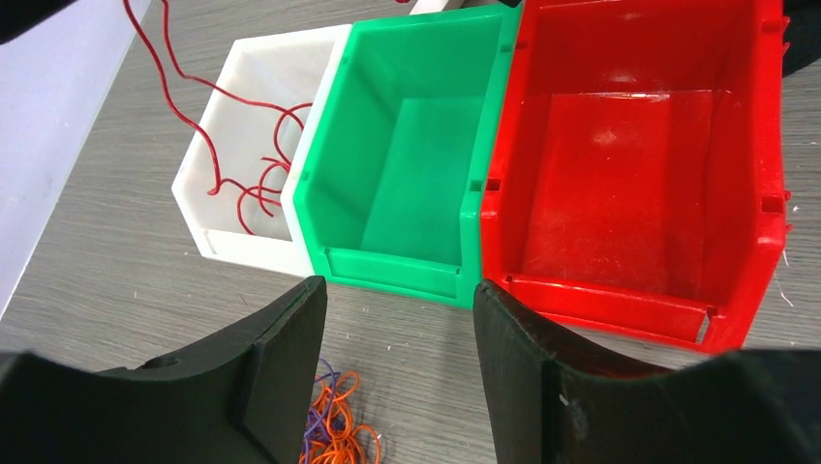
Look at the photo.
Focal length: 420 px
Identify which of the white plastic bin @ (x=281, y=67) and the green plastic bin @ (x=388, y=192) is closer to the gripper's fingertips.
the green plastic bin

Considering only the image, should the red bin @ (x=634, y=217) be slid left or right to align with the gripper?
left

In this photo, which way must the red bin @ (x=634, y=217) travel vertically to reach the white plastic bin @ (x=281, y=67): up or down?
up

